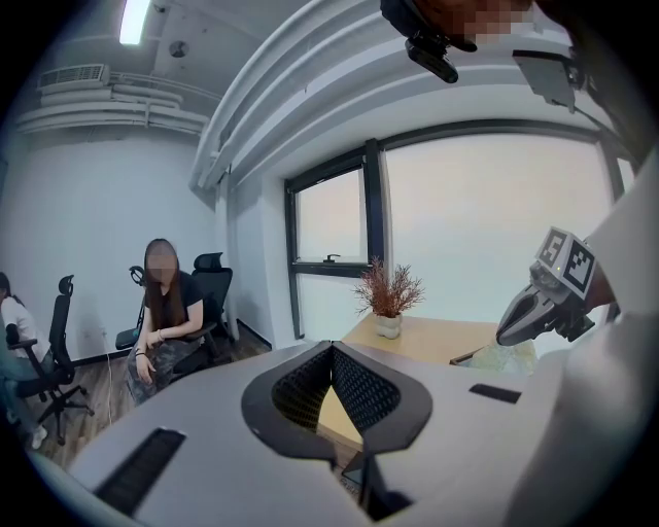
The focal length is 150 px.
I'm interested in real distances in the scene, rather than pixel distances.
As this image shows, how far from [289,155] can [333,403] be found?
140.3 cm

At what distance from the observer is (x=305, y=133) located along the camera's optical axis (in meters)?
0.902

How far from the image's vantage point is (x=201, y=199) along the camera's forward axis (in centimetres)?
165.7

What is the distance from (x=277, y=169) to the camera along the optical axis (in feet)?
3.980

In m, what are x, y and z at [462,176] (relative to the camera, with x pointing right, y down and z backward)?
(0.773, -0.516, -0.665)

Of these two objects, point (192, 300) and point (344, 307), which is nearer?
point (192, 300)

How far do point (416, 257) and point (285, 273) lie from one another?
1182 mm

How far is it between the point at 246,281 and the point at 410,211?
1.796m

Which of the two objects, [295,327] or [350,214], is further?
[295,327]

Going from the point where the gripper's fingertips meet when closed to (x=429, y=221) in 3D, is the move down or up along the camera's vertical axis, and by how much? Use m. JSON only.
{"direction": "up", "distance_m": 0.319}

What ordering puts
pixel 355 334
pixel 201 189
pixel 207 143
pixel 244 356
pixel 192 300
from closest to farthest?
pixel 355 334 < pixel 192 300 < pixel 207 143 < pixel 244 356 < pixel 201 189

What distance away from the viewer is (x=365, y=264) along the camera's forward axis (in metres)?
1.074

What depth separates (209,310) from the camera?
1035 mm

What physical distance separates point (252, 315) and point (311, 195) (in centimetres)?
155.1

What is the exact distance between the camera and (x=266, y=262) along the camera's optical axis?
135.9 cm

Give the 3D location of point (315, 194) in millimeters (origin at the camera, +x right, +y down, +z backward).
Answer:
(-125, -642, -1322)

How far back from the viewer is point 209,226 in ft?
5.872

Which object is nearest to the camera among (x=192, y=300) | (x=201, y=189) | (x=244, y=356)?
(x=192, y=300)

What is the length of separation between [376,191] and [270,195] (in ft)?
3.197

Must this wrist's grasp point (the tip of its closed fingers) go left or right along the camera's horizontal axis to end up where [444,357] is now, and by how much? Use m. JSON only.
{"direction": "right", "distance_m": 0.336}

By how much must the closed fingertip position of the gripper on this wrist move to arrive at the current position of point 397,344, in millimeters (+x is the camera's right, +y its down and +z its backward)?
(228, 220, -368)

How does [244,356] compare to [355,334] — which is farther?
[244,356]

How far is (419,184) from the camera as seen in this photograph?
832 mm

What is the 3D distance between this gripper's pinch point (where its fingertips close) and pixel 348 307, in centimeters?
121.0

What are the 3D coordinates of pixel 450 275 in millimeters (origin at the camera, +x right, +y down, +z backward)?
(728, 61, -800)

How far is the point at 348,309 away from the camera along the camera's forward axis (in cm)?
127.5

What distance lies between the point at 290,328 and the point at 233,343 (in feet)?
2.732
